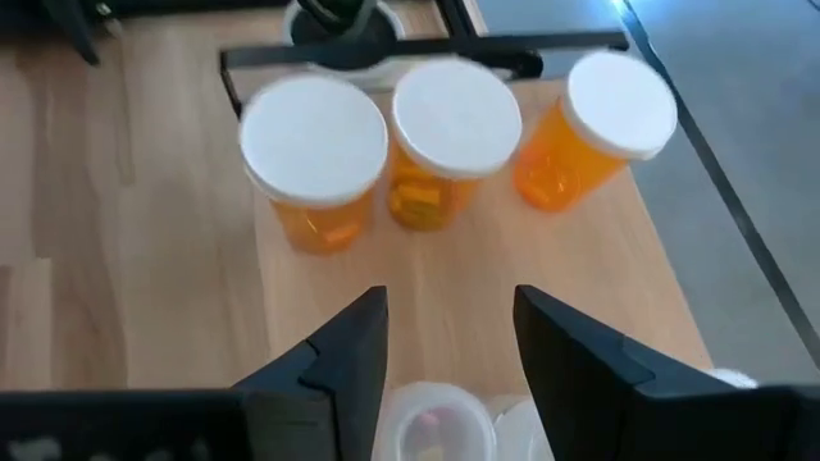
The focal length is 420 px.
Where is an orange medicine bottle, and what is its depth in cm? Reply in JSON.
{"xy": [607, 126], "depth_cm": 14.8}
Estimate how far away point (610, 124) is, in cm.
14.9
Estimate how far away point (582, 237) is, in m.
0.206
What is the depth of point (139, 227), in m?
0.313
